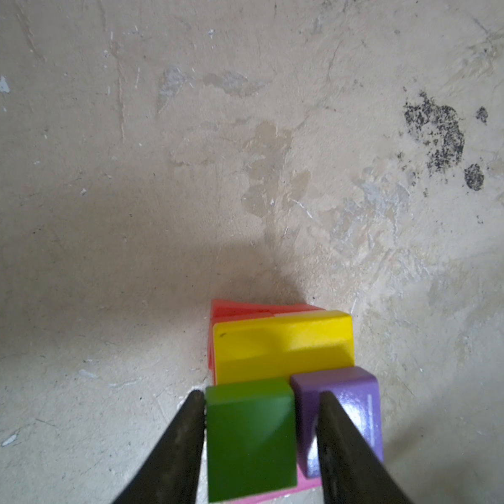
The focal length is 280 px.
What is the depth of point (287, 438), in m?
0.094
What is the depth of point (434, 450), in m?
0.190
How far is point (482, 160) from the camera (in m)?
0.217
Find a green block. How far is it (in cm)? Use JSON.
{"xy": [250, 440], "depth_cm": 9.1}
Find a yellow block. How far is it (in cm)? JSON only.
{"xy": [279, 349], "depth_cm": 11.2}
